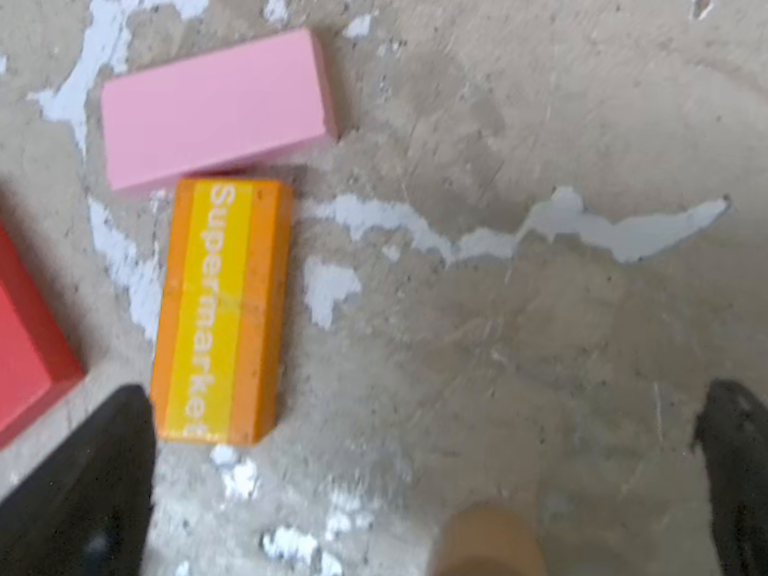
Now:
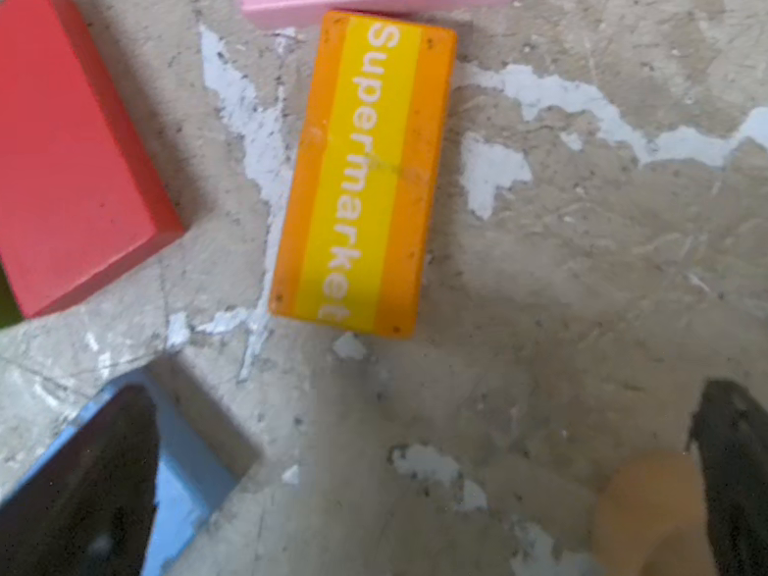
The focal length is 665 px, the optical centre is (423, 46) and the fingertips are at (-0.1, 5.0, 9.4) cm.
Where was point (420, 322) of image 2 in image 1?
[277, 425]
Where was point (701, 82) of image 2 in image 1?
[491, 189]
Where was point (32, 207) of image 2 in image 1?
out of view
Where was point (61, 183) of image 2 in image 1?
out of view
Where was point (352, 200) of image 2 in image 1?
[205, 335]
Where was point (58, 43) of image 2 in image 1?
out of view
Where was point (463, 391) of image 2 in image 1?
[316, 478]
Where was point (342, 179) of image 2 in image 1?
[197, 318]
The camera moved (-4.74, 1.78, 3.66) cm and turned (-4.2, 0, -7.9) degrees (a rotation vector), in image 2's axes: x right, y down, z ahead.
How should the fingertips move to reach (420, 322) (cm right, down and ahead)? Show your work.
Same point in image 1: (277, 425)
Lens distortion: small
Corrected for the turn = (277, 425) rotated by (4.2, 0, 7.9) degrees = (237, 341)
Parallax in x = 237 - 420 = -183 px
Pixels from centre = 237 - 423 = -186 px
Depth = (focal length × move right - pixels from centre × move ahead) / parallax = (665 × (-4.74) - (-186) × 3.66) / (-183) = (-3152.1 - (-680.76)) / (-183) = -2471.34 / (-183) = 13.5 cm
Right of the camera ≈ -0.1 cm
Down from the camera ≈ 5.3 cm
Offset = (right, down, depth) - fingertips = (-0.1, 5.3, 13.5) - (-0.1, 5.0, 9.4) = (0.0, 0.3, 4.1) cm
If I closed now, would that point be between the fingertips? no
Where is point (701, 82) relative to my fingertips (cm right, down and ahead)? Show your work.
Same point in image 1: (491, 189)
Lens distortion: small
Corrected for the turn = (491, 189) rotated by (4.2, 0, 7.9) degrees = (473, 147)
Parallax in x = 473 - 701 = -228 px
Pixels from centre = 473 - 423 = 50 px
Depth = (focal length × move right - pixels from centre × move ahead) / parallax = (665 × (-4.74) - 50 × 3.66) / (-228) = (-3152.1 - 183) / (-228) = -3335.1 / (-228) = 14.6 cm
Right of the camera = (x - centre x) × depth / focal length = (701 - 423) × 14.6 / 665 = 6.1 cm
Down from the camera = (y - centre y) × depth / focal length = (82 - 46) × 14.6 / 665 = 0.8 cm
Offset = (right, down, depth) - fingertips = (6.1, 0.8, 14.6) - (-0.1, 5.0, 9.4) = (6.2, -4.2, 5.2) cm
If I closed now, would that point be between the fingertips? no
